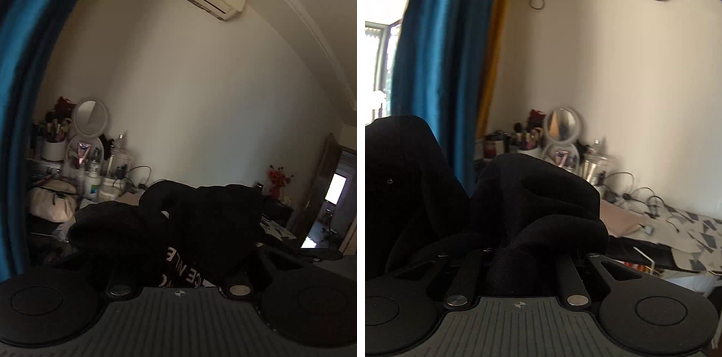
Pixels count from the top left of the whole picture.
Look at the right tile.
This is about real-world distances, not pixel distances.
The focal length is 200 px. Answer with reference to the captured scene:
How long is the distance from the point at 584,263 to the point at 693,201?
1.375 meters

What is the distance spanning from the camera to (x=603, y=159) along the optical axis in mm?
1171

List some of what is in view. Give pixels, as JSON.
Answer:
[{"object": "cluttered desk", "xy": [692, 228]}]

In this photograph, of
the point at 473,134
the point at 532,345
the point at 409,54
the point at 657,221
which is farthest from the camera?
the point at 657,221

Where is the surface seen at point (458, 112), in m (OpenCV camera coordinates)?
(-0.294, -0.238, 0.659)

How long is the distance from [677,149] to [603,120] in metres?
0.490

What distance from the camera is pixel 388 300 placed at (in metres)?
0.042

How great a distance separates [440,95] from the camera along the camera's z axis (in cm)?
56.1

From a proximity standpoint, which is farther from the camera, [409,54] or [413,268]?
[409,54]

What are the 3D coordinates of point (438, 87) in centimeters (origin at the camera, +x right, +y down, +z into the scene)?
(-32.3, -29.6, 55.1)

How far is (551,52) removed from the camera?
1.134m

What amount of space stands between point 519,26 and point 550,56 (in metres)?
0.346

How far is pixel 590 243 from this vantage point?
0.102 m

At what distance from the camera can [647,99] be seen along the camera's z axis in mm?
1041

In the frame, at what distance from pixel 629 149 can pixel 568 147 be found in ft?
1.201

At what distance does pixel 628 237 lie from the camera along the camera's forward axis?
2.392 ft

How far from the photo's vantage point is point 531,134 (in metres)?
1.274

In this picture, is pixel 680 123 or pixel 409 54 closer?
pixel 409 54
